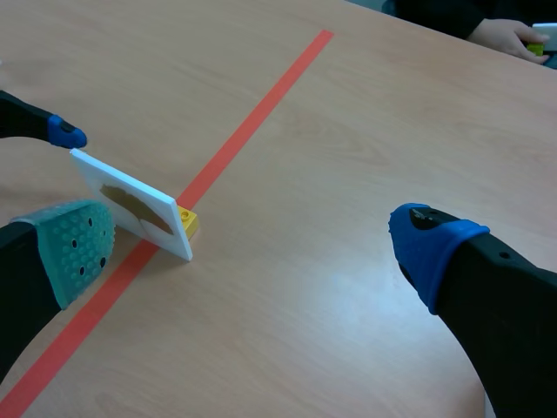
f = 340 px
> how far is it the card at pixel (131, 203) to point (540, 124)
0.493 m.
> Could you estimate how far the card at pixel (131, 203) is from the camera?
0.274 m.
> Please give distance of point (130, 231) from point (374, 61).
0.390 m.
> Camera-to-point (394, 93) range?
0.449 m.
